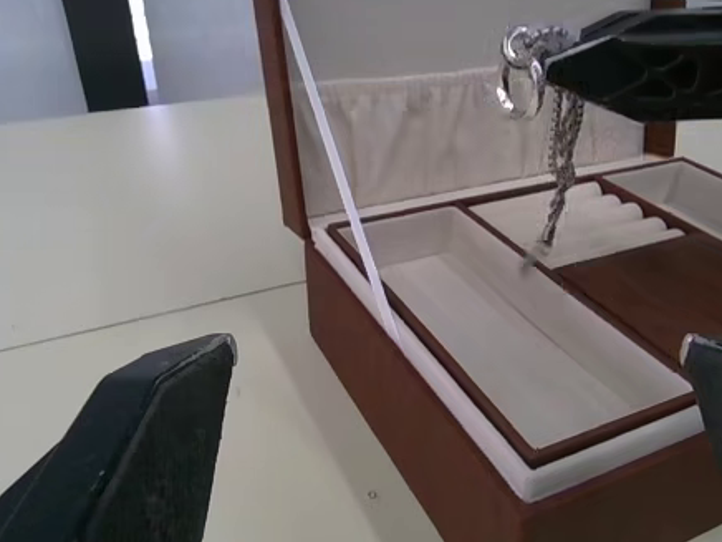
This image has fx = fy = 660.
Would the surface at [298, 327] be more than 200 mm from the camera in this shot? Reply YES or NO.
YES
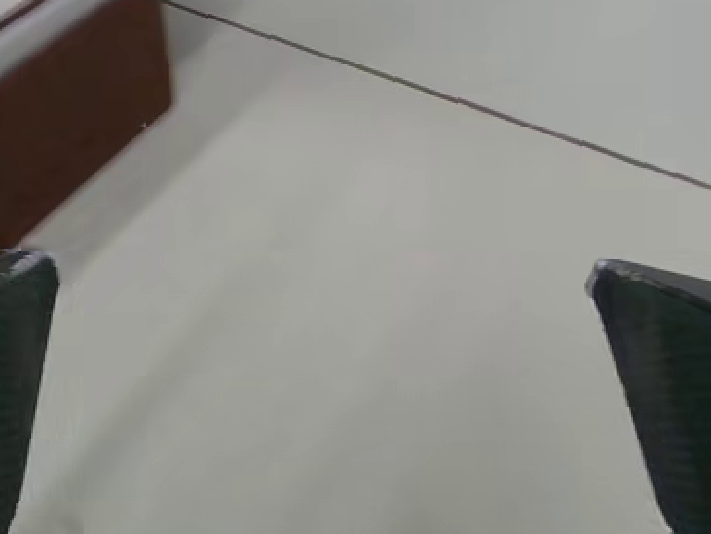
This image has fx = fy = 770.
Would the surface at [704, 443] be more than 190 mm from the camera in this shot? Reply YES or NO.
NO
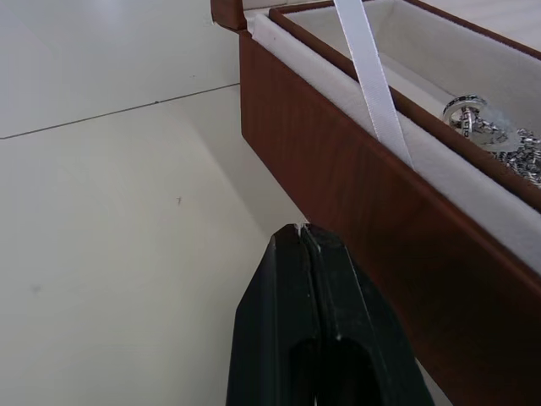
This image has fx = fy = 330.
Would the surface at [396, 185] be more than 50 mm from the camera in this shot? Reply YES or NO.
YES
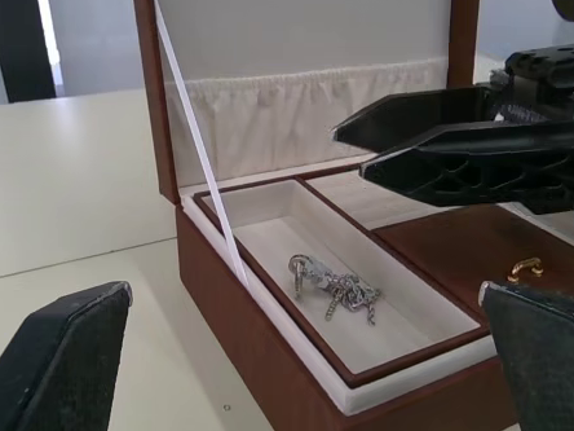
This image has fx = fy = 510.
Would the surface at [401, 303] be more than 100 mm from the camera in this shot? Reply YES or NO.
YES
